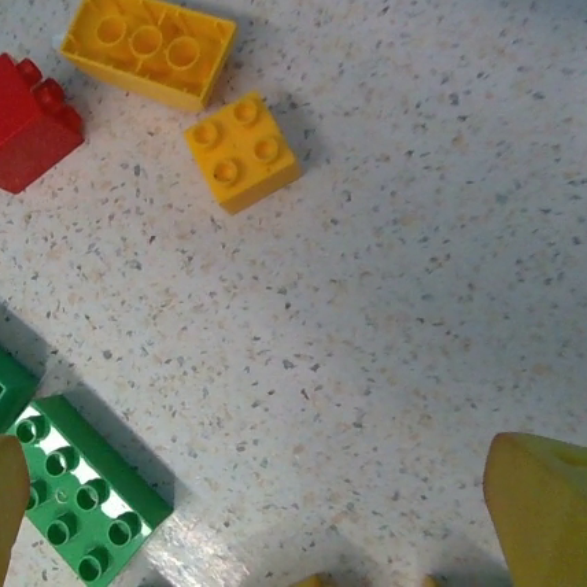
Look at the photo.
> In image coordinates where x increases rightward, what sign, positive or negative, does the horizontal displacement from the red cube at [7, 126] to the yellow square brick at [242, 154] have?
positive
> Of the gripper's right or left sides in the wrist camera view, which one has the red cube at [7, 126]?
left
